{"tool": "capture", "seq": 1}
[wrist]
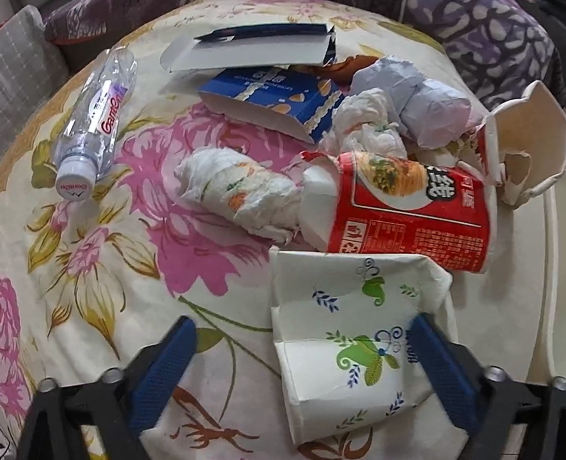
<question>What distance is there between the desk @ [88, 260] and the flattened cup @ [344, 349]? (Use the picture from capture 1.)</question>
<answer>6.6 in</answer>
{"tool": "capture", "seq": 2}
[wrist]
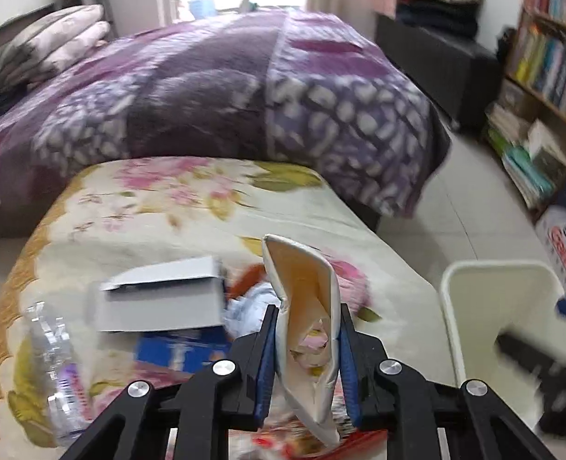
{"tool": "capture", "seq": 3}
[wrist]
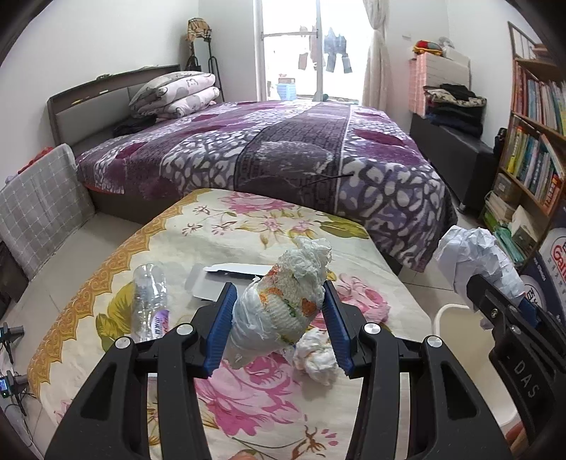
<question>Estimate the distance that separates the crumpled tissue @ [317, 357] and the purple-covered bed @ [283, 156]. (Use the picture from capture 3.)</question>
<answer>17.4 in</answer>
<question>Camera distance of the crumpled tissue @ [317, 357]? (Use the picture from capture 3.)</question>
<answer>7.8 in</answer>
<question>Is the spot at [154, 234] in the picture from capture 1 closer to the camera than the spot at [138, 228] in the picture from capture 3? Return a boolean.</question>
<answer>True</answer>
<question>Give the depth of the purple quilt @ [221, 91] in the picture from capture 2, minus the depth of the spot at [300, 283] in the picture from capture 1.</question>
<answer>12.5 in</answer>
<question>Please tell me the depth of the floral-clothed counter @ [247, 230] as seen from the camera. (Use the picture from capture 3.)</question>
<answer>16.2 in</answer>
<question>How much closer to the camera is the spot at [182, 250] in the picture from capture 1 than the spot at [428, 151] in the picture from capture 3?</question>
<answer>49.0 in</answer>
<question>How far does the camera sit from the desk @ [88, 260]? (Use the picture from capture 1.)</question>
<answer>5.9 in</answer>
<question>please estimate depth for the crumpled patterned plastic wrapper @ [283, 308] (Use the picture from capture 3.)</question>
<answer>3.8 in</answer>
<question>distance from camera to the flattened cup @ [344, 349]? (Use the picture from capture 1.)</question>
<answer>3.9 in</answer>
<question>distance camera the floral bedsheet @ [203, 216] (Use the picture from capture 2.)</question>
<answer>13.3 in</answer>
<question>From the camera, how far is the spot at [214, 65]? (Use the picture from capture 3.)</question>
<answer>79.2 in</answer>
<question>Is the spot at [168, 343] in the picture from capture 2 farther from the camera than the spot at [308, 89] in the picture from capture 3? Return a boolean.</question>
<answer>False</answer>
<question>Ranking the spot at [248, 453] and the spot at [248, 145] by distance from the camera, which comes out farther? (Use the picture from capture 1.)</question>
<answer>The spot at [248, 145]</answer>
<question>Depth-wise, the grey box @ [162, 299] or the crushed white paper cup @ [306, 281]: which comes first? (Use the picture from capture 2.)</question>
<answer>The crushed white paper cup</answer>
